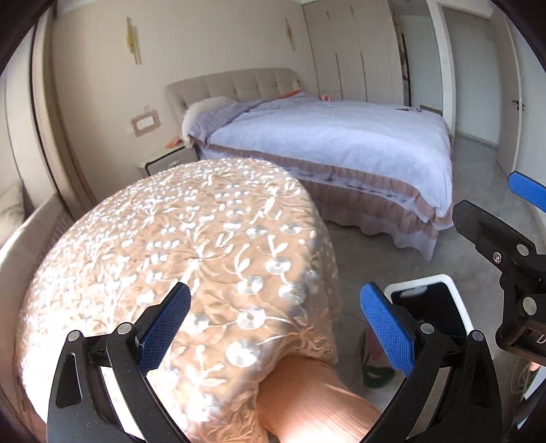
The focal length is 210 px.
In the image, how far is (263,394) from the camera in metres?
0.14

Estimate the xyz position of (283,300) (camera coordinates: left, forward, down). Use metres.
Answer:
(-0.008, 0.172, 0.062)

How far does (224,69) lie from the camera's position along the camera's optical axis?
1831 mm

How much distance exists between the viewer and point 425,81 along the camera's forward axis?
91.91 inches

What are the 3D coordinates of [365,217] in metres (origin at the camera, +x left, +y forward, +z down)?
(-0.426, 0.910, -0.049)

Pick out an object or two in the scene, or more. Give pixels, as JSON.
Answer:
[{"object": "bin", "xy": [457, 299]}, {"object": "lace-covered round table", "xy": [191, 245]}]

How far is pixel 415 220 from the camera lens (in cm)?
70.4

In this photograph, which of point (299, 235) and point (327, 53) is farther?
point (327, 53)

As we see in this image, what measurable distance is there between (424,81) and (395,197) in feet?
12.34

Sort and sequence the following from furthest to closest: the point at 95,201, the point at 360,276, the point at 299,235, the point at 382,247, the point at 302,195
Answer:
1. the point at 95,201
2. the point at 382,247
3. the point at 360,276
4. the point at 302,195
5. the point at 299,235

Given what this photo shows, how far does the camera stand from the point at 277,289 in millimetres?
183

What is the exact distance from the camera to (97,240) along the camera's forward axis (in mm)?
337

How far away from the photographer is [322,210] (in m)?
1.09

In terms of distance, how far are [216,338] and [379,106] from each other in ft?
6.93

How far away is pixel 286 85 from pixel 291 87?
79 mm

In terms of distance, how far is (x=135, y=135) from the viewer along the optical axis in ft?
4.91

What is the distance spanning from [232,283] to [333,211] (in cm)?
91.9

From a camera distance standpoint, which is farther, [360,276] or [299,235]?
[360,276]
